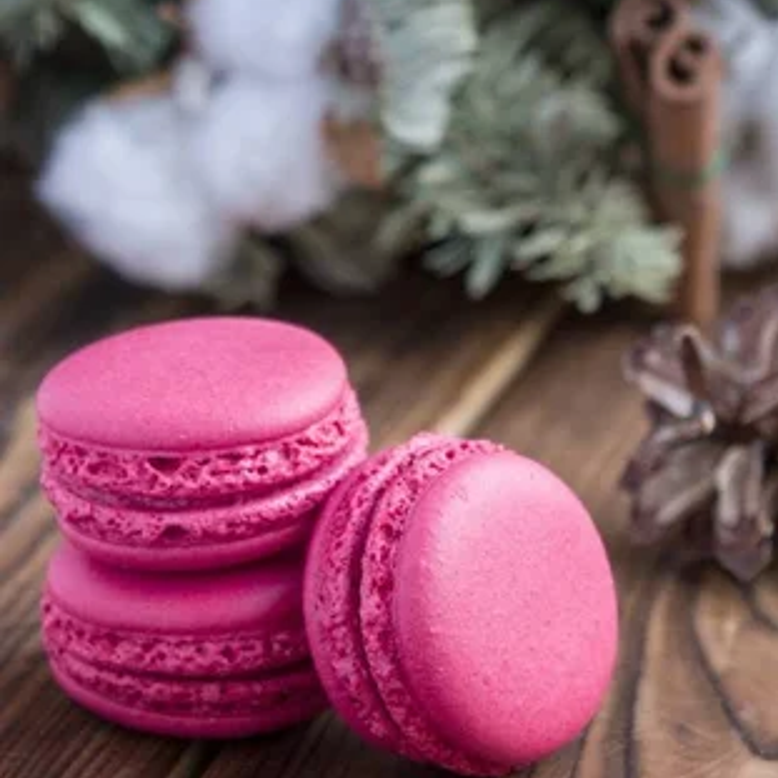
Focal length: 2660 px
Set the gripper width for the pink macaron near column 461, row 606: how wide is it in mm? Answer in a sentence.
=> It's about 44 millimetres across.
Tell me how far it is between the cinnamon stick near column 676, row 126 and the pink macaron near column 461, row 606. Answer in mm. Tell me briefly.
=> Close to 152 millimetres.
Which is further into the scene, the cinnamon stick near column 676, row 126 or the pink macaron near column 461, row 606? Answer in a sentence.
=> The cinnamon stick lies farther out.
